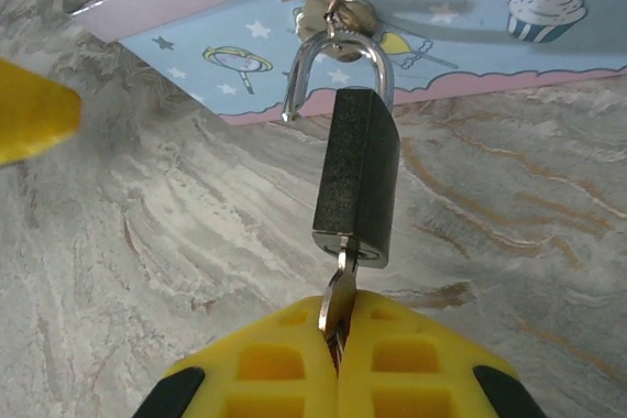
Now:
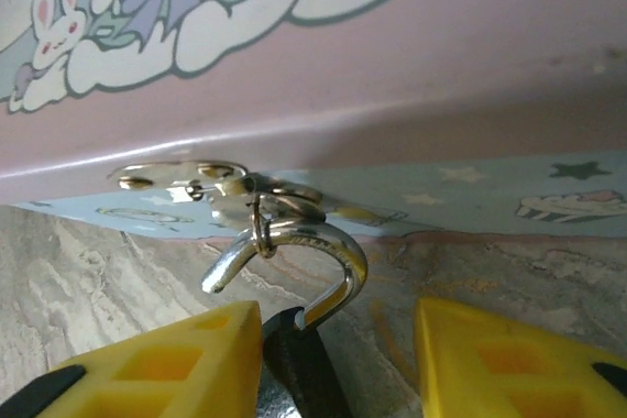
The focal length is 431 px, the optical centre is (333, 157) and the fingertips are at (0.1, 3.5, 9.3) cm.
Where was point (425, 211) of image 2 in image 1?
[445, 36]
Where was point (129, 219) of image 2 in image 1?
[223, 69]
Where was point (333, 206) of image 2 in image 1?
[382, 31]
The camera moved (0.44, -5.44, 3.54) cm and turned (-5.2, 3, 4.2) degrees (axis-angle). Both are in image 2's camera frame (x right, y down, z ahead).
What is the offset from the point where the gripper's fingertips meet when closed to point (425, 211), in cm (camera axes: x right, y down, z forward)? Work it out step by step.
Match in image 1: (445, 36)
Lens distortion: small
Without the rotation = (445, 36) rotated by (5.2, -3, -4.2) degrees = (414, -13)
Parallax in y = -13 - 211 = -224 px
Pixels from centre = -13 - 157 = -170 px
Depth = (focal length * move down - pixels from centre * move ahead) / parallax = (431 * (-5.44) - (-170) * 3.54) / (-224) = (-2344.64 - (-601.8)) / (-224) = -1742.84 / (-224) = 7.8 cm
Right of the camera = (x - centre x) * depth / focal length = (425 - 333) * 7.8 / 431 = 1.7 cm
Down from the camera = (y - centre y) * depth / focal length = (211 - 157) * 7.8 / 431 = 1.0 cm
From the fingertips = (right, down, depth) - fingertips = (1.7, 1.0, 7.8) - (0.1, 3.5, 9.3) = (1.6, -2.5, -1.5) cm
If I closed now, would that point be between the fingertips? no
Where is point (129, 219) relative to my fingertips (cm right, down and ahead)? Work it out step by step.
Match in image 1: (223, 69)
Lens distortion: small
Without the rotation = (223, 69) rotated by (5.2, -3, -4.2) degrees = (188, 35)
Parallax in y = 35 - 219 = -184 px
Pixels from centre = 35 - 157 = -122 px
Depth = (focal length * move down - pixels from centre * move ahead) / parallax = (431 * (-5.44) - (-122) * 3.54) / (-184) = (-2344.64 - (-431.88)) / (-184) = -1912.76 / (-184) = 10.4 cm
Right of the camera = (x - centre x) * depth / focal length = (129 - 333) * 10.4 / 431 = -4.9 cm
Down from the camera = (y - centre y) * depth / focal length = (219 - 157) * 10.4 / 431 = 1.5 cm
From the fingertips = (right, down, depth) - fingertips = (-4.9, 1.5, 10.4) - (0.1, 3.5, 9.3) = (-5.0, -2.0, 1.1) cm
If I closed now, would that point be between the fingertips? no
